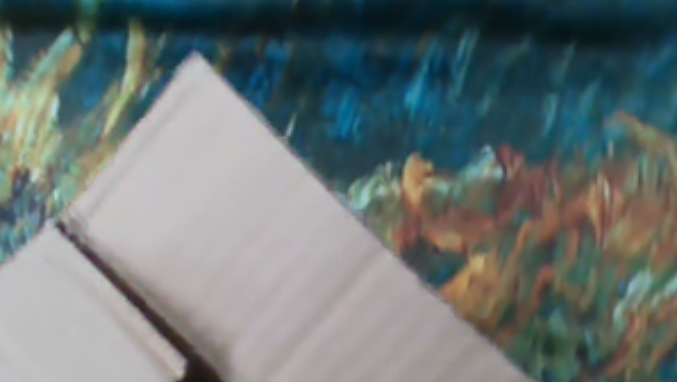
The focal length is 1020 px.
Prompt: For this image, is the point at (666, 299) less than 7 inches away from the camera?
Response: no

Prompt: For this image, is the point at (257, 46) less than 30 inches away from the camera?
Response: yes

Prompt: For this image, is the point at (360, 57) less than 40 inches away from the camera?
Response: yes

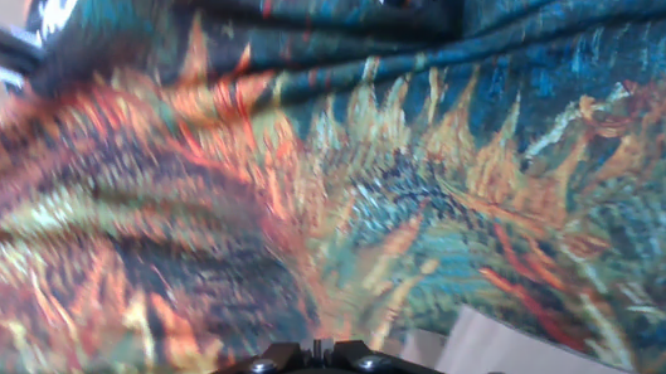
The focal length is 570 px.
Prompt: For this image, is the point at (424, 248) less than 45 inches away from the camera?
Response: yes

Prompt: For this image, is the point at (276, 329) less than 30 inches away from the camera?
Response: yes

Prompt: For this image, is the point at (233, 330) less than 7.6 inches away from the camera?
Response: no

